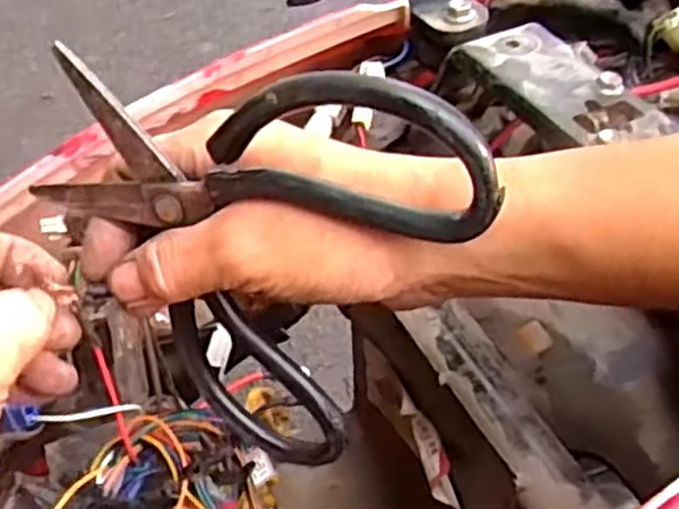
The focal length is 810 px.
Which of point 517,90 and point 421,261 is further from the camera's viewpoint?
point 517,90

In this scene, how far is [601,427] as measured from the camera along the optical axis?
1.404 ft

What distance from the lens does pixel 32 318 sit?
0.934 ft

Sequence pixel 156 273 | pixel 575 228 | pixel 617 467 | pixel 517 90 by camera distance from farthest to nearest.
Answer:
pixel 617 467 > pixel 517 90 > pixel 156 273 > pixel 575 228

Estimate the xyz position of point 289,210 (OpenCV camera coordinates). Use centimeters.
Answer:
(-1.6, -1.4, 26.5)

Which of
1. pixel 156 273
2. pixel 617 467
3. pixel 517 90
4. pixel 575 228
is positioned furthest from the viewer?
pixel 617 467

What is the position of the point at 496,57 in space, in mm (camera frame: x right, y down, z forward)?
(76, -95, 391)

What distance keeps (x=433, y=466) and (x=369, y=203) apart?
0.201 m

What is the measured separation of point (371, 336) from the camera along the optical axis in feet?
1.492

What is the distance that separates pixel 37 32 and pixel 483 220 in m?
1.552

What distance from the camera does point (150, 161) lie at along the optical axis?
0.938 feet

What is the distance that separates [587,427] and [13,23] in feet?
5.384

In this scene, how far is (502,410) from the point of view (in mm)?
372

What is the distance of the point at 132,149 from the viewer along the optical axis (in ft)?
0.940

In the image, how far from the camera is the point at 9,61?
1.674 meters

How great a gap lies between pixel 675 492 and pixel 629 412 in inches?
7.55

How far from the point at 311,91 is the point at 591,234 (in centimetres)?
9.3

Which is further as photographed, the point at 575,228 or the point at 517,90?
the point at 517,90

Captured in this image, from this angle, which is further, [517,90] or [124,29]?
[124,29]

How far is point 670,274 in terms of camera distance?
0.771 feet

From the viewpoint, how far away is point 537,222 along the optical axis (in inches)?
9.67

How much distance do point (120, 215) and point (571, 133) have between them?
18.9 cm

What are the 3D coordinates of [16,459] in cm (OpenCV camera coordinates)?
(-20.3, 12.9, 51.3)
